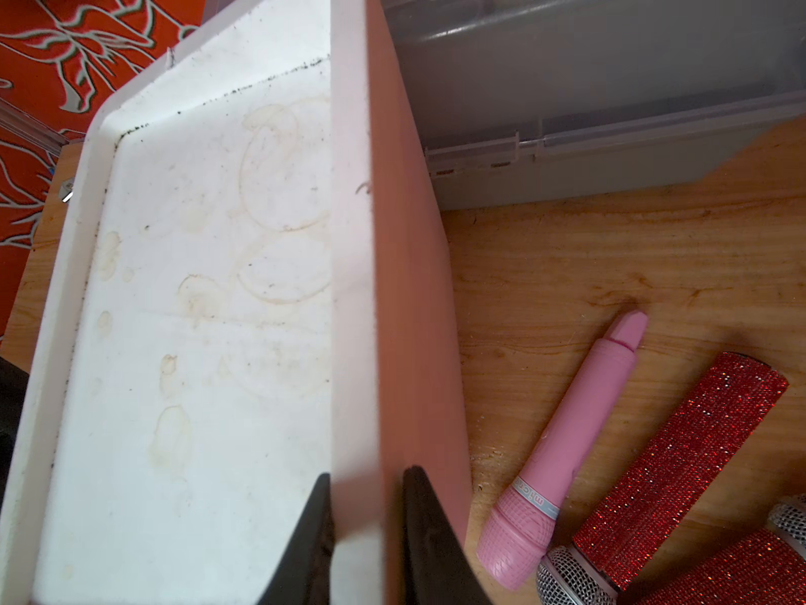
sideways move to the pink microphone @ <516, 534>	111 millimeters right
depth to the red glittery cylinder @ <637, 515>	248 millimeters
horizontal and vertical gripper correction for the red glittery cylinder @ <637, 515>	192 millimeters right, 157 millimeters down
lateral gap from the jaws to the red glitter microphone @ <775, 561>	263 millimeters right
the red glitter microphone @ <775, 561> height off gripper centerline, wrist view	157 millimeters down
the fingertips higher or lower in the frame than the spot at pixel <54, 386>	lower
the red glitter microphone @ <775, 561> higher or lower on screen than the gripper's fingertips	lower
